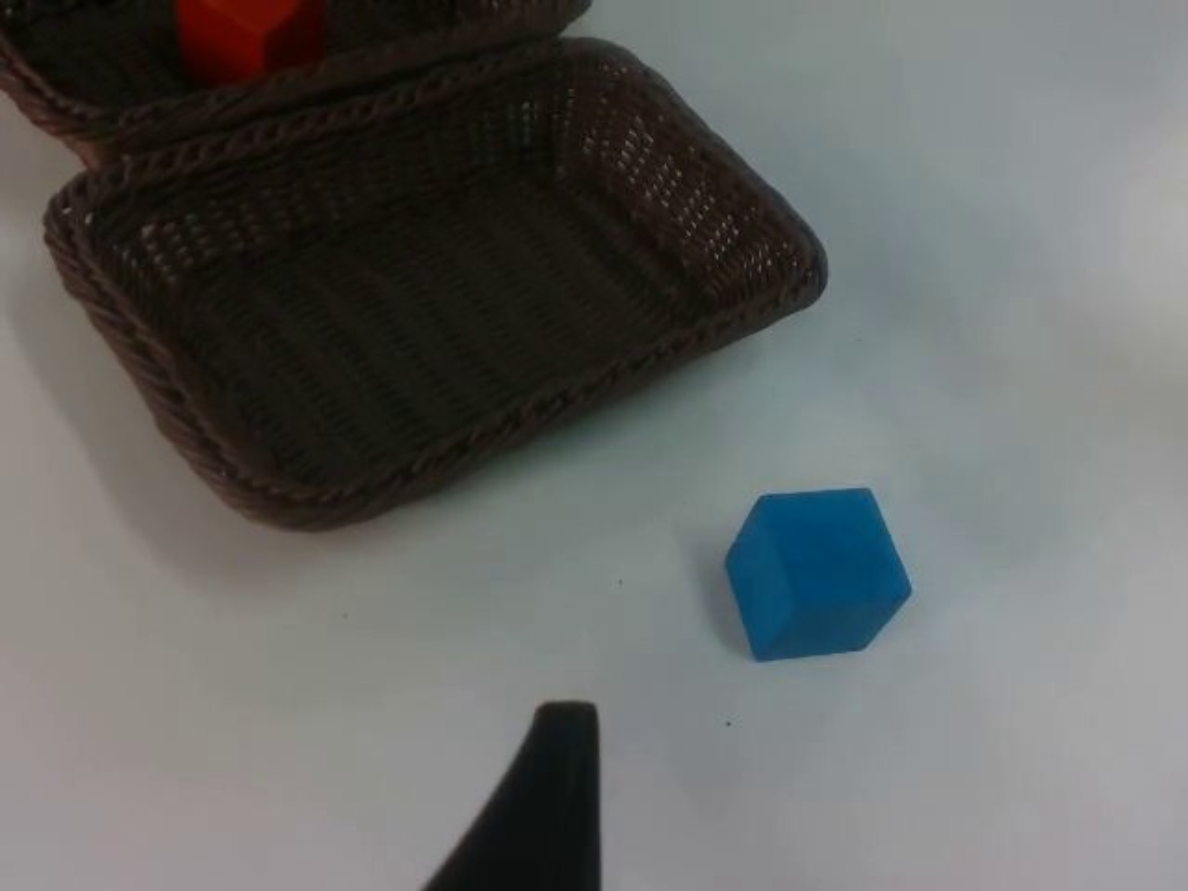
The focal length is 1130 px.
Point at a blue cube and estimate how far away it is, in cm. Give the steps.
Position in the image: (817, 574)
Edges: (728, 582), (903, 563)
Size in the image = sqrt((903 - 728)^2 + (582 - 563)^2) = 176 px
Actual size: about 7.2 cm
Distance from the camera = focal length * actual size / size in the image = 1130 * 7.2 / 176 = 46.2 cm
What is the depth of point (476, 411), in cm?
48.6
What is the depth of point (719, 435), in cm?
52.5
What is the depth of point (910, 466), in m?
0.537
